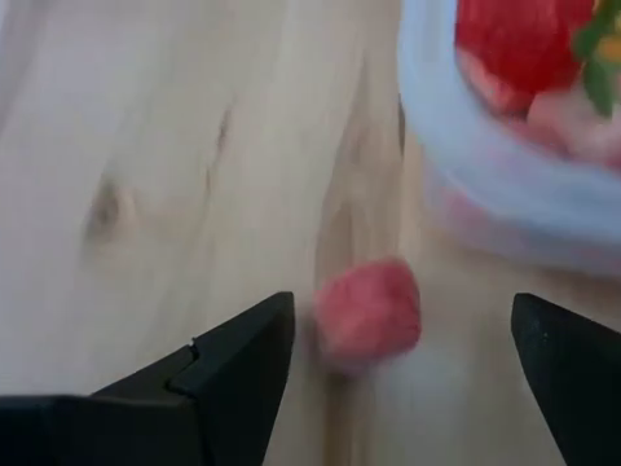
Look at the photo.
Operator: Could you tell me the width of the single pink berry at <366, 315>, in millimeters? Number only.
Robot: 26
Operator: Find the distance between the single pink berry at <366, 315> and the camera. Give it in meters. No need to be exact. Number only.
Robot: 0.09
